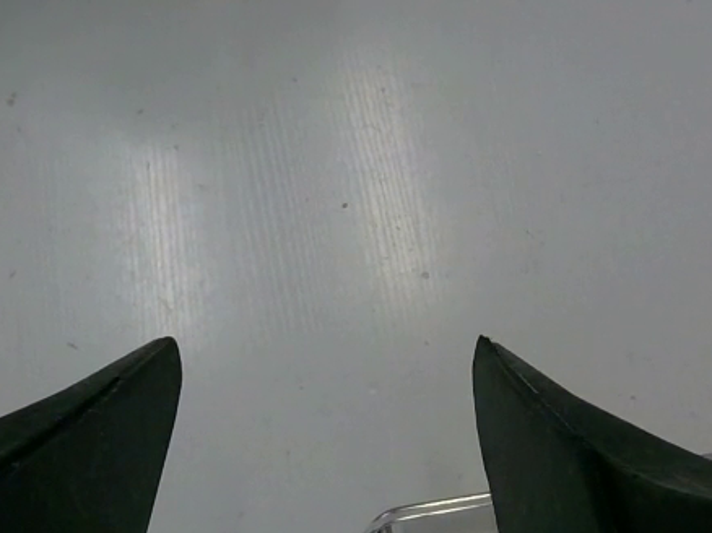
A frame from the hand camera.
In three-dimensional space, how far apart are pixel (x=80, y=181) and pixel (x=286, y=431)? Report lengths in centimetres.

19.8 cm

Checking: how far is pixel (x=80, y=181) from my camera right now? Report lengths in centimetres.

38.9 cm

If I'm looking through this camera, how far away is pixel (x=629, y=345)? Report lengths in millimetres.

364 mm

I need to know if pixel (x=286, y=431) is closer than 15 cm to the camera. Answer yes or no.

No

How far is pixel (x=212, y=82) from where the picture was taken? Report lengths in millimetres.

402 mm

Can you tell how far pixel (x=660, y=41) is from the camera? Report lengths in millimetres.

404 mm

